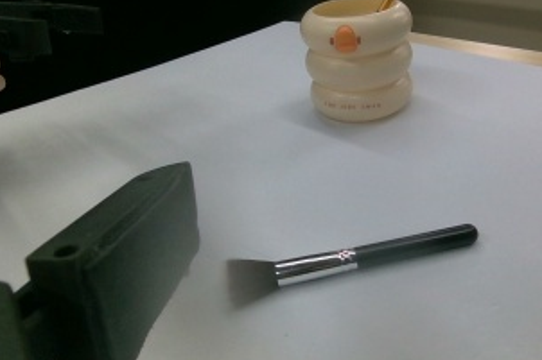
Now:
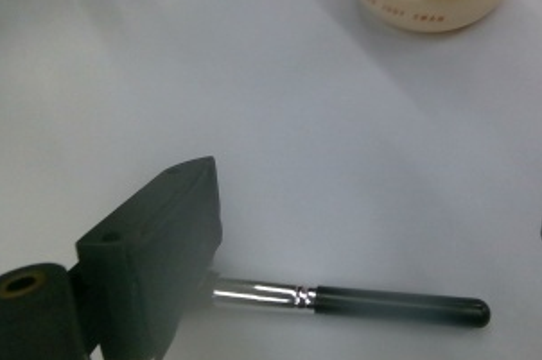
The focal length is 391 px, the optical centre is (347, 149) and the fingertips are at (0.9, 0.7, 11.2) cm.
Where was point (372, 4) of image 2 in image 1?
[333, 108]
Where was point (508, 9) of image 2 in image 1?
[417, 104]
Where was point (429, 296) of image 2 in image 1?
[433, 232]
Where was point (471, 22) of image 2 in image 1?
[397, 109]
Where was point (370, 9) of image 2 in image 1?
[330, 115]
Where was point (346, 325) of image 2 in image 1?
[382, 270]
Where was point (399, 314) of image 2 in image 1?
[417, 246]
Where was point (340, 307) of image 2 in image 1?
[374, 255]
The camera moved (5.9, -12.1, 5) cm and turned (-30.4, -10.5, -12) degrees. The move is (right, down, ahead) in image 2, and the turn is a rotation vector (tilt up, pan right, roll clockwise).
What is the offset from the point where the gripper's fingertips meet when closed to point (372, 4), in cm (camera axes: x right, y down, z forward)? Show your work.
In image 1: (333, 108)
Lens distortion: small
With the camera's turn undone = (333, 108) rotated by (30.4, 10.5, 12) degrees = (449, -134)
Parallax in y = -134 - 4 = -138 px
Pixels from centre = -134 - 149 = -283 px
Depth = (focal length · move down - pixels from centre · move ahead) / parallax = (391 · (-12.1) - (-283) · 5) / (-138) = (-4731.1 - (-1415)) / (-138) = -3316.1 / (-138) = 24.0 cm
Right of the camera = (x - centre x) · depth / focal length = (372 - 347) · 24.0 / 391 = 1.5 cm
Down from the camera = (y - centre y) · depth / focal length = (4 - 149) · 24.0 / 391 = -8.9 cm
Offset = (right, down, depth) - fingertips = (1.5, -8.9, 24.0) - (0.9, 0.7, 11.2) = (0.6, -9.6, 12.8) cm
Between the fingers? no
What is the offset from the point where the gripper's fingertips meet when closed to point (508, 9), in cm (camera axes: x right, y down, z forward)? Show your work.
In image 1: (417, 104)
Lens distortion: small
With the camera's turn undone = (417, 104) rotated by (30.4, 10.5, 12) degrees = (559, -123)
Parallax in y = -123 - 9 = -132 px
Pixels from centre = -123 - 149 = -272 px
Depth = (focal length · move down - pixels from centre · move ahead) / parallax = (391 · (-12.1) - (-272) · 5) / (-132) = (-4731.1 - (-1360)) / (-132) = -3371.1 / (-132) = 25.5 cm
Right of the camera = (x - centre x) · depth / focal length = (508 - 347) · 25.5 / 391 = 10.5 cm
Down from the camera = (y - centre y) · depth / focal length = (9 - 149) · 25.5 / 391 = -9.1 cm
Offset = (right, down, depth) - fingertips = (10.5, -9.1, 25.5) - (0.9, 0.7, 11.2) = (9.6, -9.8, 14.3) cm
Between the fingers? no
